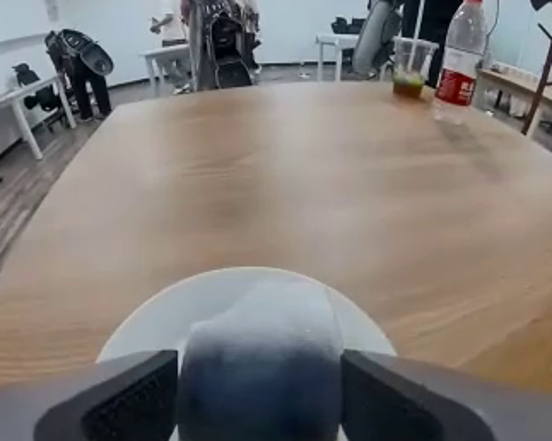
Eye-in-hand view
Seen from the camera, the drink cup near <405, 69> lies at a depth of 19.2 in.
Seen from the camera, pixel <147, 5> lies at a depth of 154.4 in.
Seen from the camera, the round wooden table near <422, 223> lies at a depth of 8.9 in.
Seen from the camera, the bottle near <452, 52> lies at a depth of 14.3 in.
